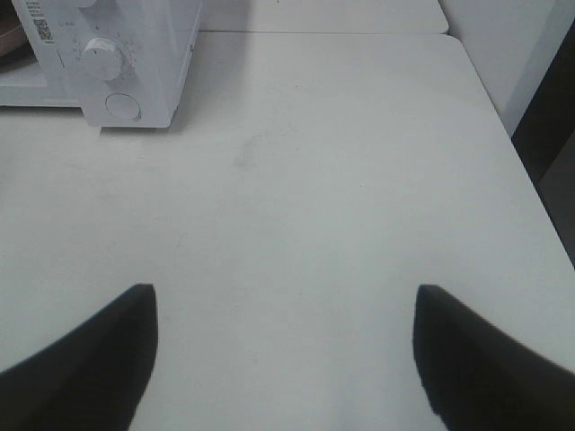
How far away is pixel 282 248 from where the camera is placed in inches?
16.82

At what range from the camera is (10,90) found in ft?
1.576

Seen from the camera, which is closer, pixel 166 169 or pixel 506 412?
pixel 506 412

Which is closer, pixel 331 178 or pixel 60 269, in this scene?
pixel 60 269

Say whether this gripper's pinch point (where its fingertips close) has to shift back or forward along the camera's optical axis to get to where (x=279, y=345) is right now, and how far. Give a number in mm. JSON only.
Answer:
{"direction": "forward", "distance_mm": 243}

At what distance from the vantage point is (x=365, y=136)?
21.28 inches

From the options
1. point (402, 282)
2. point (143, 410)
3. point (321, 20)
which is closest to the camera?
point (143, 410)

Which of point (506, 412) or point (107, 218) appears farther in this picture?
point (107, 218)

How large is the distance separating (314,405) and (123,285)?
193 millimetres

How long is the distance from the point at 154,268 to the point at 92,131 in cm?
21.9

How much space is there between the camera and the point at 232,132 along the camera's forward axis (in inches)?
21.23

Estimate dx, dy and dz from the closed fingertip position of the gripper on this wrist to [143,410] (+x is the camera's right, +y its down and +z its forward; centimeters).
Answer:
(-10.6, 12.5, 21.1)

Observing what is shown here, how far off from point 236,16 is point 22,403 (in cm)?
73.5

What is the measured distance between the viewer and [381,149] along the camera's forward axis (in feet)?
1.723

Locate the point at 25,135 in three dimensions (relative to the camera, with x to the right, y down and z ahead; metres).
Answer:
(-0.306, -0.074, 0.528)

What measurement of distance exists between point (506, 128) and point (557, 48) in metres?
0.117

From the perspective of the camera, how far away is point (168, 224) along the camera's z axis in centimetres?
44.4

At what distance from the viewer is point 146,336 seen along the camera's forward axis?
4.28 inches

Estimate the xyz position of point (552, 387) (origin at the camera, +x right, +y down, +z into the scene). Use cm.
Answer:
(4.3, 3.1, 7.3)

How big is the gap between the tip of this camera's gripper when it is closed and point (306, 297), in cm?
27.8

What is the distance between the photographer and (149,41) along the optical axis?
437 mm

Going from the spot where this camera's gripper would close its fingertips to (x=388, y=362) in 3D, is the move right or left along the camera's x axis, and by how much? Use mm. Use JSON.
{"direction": "right", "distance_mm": 79}

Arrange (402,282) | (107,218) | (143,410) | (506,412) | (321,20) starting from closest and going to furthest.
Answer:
(506,412) → (143,410) → (402,282) → (107,218) → (321,20)

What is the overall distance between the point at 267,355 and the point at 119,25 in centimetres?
32.6

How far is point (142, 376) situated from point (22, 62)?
55.1cm

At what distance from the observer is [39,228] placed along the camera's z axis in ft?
1.443

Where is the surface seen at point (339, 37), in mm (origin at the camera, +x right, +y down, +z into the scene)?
(79, -248, 693)
